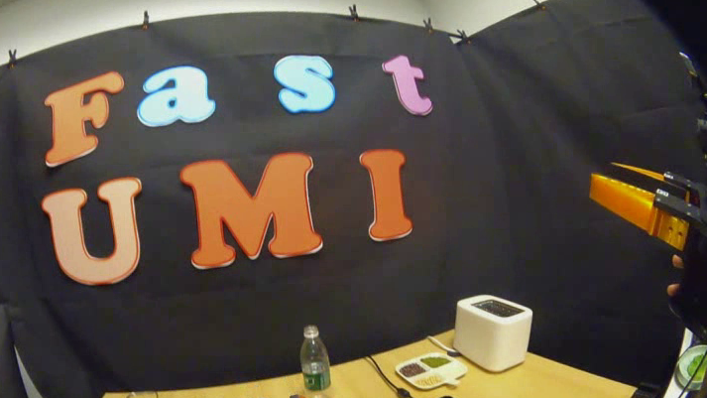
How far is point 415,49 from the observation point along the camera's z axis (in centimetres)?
101.4

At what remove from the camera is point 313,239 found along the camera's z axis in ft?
2.55

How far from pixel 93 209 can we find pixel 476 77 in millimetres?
1327

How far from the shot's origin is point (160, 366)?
61.1cm

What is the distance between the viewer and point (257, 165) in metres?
0.76

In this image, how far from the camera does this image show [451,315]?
0.86m

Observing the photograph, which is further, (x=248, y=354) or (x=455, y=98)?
(x=455, y=98)

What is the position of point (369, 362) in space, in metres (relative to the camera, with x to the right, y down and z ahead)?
(0.067, 0.488, 0.749)

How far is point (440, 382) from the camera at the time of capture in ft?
1.93

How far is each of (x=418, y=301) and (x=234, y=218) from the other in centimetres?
56.1

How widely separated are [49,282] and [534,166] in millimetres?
1590

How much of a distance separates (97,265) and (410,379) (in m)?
0.83

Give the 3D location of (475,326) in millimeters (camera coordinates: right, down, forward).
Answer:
(314, 324, 674)

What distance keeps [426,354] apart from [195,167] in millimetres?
804

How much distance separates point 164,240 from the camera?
2.146ft

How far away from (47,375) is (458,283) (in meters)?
1.30

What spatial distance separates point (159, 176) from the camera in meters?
0.66

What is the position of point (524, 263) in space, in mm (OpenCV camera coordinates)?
(590, 213, 945)

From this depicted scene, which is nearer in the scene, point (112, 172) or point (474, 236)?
point (112, 172)

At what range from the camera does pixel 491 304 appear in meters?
0.72
